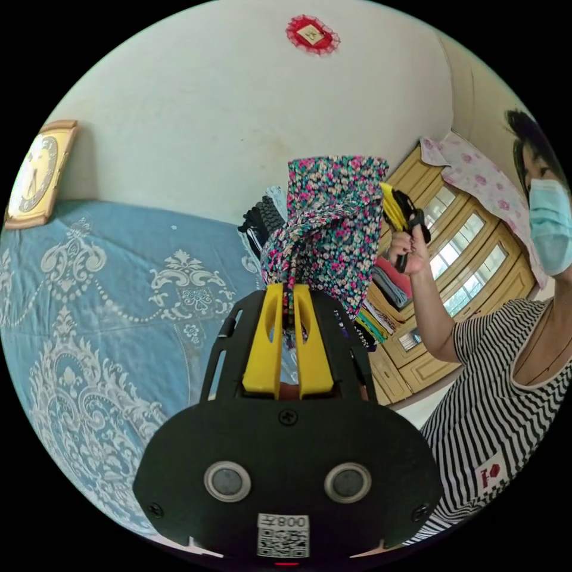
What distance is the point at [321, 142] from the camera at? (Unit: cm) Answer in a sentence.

The distance between the lens and the point at [321, 142] is 75.9 centimeters.

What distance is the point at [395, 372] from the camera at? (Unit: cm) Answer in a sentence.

The distance between the lens and the point at [395, 372] is 146.9 centimeters.

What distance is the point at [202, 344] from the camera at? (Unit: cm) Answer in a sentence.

The distance between the lens and the point at [202, 344] is 39.3 centimeters.

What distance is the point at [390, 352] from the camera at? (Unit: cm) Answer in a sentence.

The distance between the lens and the point at [390, 352] is 150.3 centimeters.

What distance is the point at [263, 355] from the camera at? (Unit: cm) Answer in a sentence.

The distance between the lens and the point at [263, 355] is 7.3 centimeters.

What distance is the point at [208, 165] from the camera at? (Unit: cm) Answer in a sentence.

The distance between the lens and the point at [208, 165] is 58.2 centimeters.

